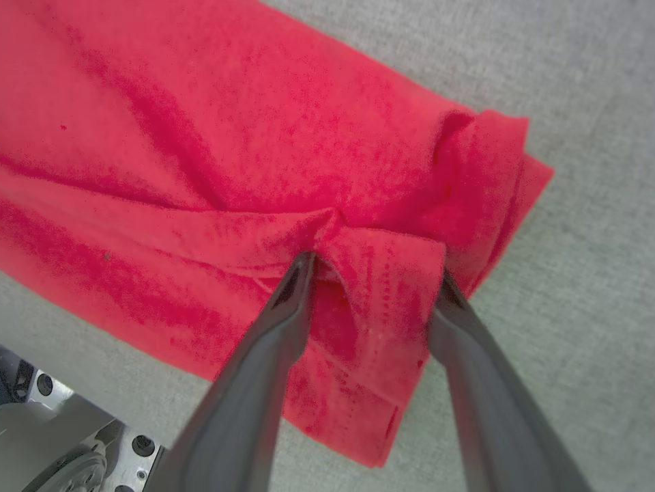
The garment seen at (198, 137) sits twelve centimetres from the camera.
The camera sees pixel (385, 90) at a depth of ten centimetres.
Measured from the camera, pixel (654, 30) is nine centimetres away.
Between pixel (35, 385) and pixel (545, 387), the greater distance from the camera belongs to pixel (35, 385).
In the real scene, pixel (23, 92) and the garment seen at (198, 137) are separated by eight centimetres, point to point.
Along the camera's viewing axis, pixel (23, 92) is thirteen centimetres out.
